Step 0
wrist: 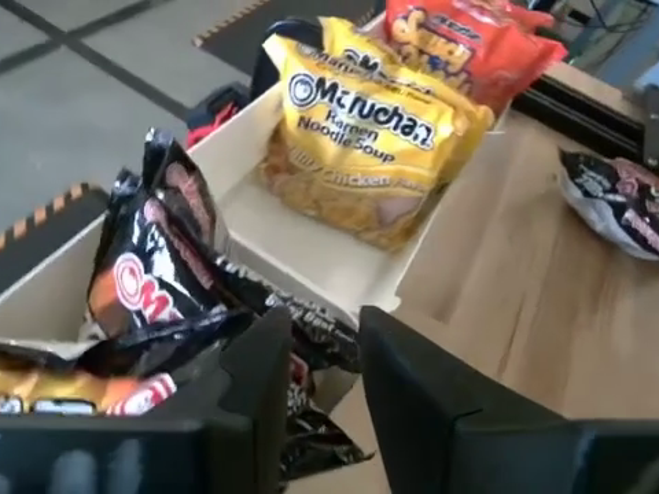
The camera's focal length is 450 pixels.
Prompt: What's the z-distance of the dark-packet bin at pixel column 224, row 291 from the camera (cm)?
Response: 16 centimeters

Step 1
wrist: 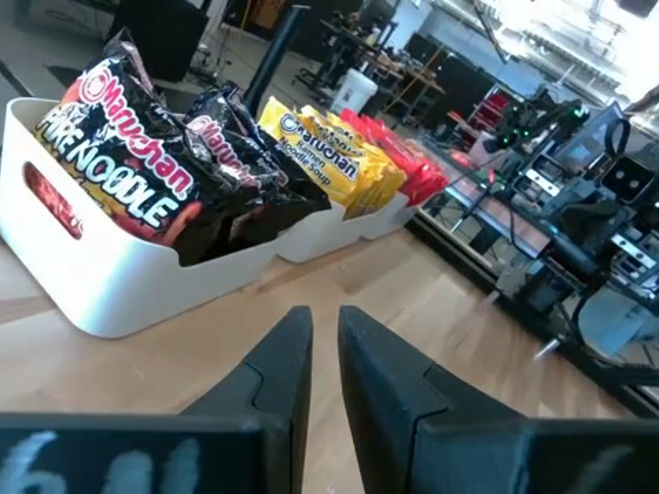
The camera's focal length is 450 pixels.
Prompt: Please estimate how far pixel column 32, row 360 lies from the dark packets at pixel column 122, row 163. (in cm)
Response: 11 centimeters

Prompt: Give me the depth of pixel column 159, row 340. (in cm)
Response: 27 centimeters

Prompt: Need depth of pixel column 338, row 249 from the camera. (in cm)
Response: 54 centimeters

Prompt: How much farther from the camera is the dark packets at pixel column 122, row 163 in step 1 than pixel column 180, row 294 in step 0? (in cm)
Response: 7 centimeters

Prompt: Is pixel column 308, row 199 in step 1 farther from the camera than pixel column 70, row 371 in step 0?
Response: yes

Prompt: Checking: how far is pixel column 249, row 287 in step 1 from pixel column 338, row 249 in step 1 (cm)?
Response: 19 centimeters

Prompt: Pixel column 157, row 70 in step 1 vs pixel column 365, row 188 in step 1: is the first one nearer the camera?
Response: no

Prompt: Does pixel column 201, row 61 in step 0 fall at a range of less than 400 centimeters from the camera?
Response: yes

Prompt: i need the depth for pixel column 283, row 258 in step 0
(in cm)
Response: 31 centimeters

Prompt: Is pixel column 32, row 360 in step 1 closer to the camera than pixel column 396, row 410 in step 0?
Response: no

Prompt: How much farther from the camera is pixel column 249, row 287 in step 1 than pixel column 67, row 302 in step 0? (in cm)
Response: 18 centimeters

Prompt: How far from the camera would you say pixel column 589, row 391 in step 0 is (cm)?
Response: 33 centimeters

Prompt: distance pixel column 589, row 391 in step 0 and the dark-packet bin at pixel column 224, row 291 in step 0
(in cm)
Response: 29 centimeters

